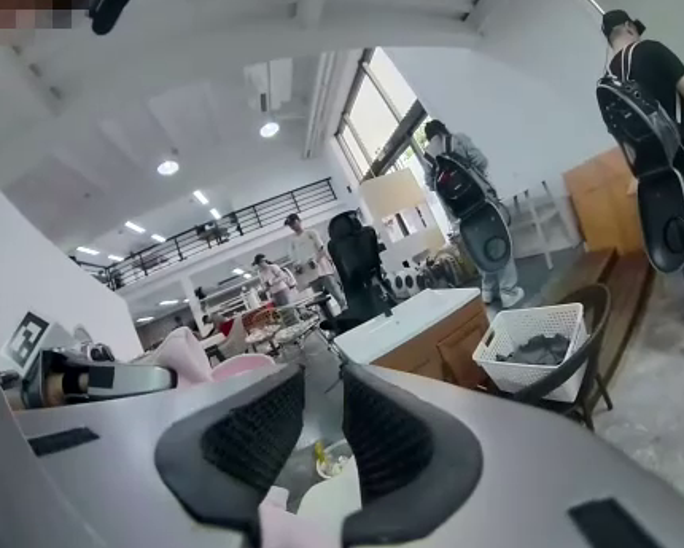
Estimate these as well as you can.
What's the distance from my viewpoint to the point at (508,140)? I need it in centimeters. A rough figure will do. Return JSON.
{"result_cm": 216}

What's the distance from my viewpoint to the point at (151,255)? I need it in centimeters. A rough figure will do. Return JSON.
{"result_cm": 595}

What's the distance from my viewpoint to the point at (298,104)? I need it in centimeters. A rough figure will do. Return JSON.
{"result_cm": 502}

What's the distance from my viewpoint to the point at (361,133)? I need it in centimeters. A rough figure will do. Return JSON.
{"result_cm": 511}

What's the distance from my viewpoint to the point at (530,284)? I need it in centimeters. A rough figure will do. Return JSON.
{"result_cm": 187}

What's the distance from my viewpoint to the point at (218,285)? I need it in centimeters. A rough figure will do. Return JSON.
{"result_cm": 643}

